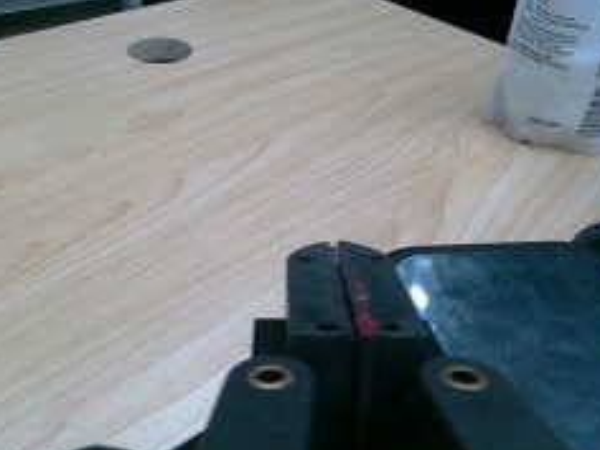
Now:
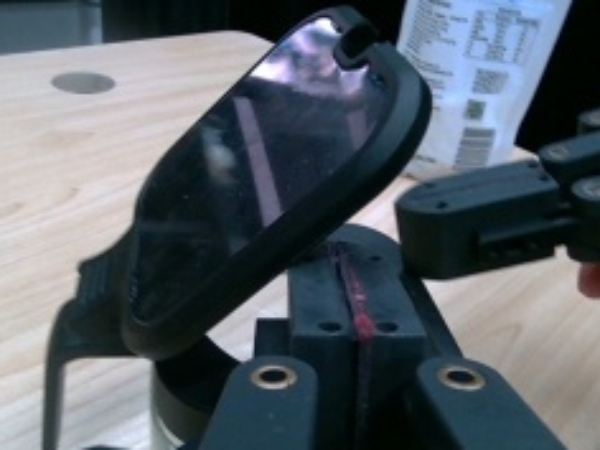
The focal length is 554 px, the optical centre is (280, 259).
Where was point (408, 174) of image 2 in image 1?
[525, 140]
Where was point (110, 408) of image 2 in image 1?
hidden
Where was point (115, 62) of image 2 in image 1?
[185, 22]
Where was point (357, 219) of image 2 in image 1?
[479, 198]
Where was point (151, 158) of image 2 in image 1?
[249, 138]
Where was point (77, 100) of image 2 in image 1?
[158, 72]
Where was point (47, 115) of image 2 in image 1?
[132, 93]
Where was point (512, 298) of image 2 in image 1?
out of view
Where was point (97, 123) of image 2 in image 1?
[185, 99]
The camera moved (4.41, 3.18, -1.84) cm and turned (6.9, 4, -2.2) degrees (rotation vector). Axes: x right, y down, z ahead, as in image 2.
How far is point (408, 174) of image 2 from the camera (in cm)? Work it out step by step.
In image 1: (525, 140)
Lens distortion: small
Corrected for the turn = (525, 140) rotated by (-6.9, -4, 2.2) degrees = (479, 219)
Parallax in x = 479 - 408 = 71 px
Pixels from centre = 479 - 280 = 199 px
Depth = (focal length * move right - pixels from centre * move ahead) / parallax = (554 * 4.41 - 199 * (-1.84)) / 71 = (2443.14 - (-366.16)) / 71 = 2809.3 / 71 = 39.6 cm
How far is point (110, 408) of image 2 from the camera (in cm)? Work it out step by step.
In image 1: hidden, so can't triangulate
Depth by eye ≈ 20.5 cm
